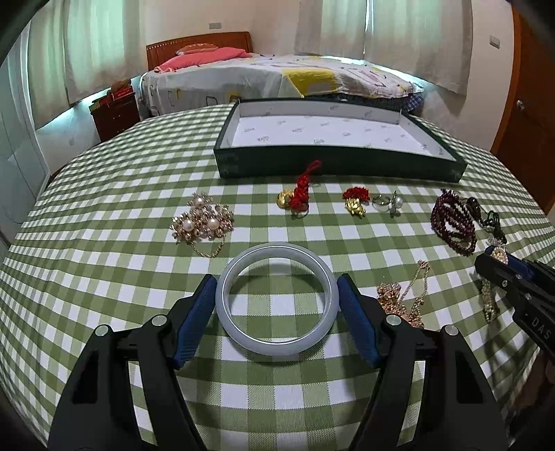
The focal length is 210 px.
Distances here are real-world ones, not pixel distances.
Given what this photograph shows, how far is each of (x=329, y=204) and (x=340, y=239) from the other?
0.134 ft

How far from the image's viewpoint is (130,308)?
0.384 feet

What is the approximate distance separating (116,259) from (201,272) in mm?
87

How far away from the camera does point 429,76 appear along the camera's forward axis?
40.11 inches

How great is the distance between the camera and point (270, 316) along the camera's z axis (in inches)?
4.77

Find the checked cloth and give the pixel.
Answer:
(103,278)

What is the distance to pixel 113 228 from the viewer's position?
0.556ft

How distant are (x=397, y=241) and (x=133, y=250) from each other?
226 millimetres

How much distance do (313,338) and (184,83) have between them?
1.214 meters

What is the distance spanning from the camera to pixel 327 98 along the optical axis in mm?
604

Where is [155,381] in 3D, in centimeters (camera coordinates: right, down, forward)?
(-3.6, 4.6, 4.2)

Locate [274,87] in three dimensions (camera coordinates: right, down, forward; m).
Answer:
(-0.009, -0.382, 0.513)

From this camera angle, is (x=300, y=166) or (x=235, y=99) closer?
(x=300, y=166)

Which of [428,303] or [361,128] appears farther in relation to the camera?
[361,128]

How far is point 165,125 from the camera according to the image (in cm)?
36.6

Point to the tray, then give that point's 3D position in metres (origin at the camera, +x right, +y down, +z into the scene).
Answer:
(340, 166), at (0.066, -0.061, 0.214)

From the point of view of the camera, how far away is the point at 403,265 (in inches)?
5.65

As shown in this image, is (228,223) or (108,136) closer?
(228,223)

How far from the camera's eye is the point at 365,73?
0.917 metres
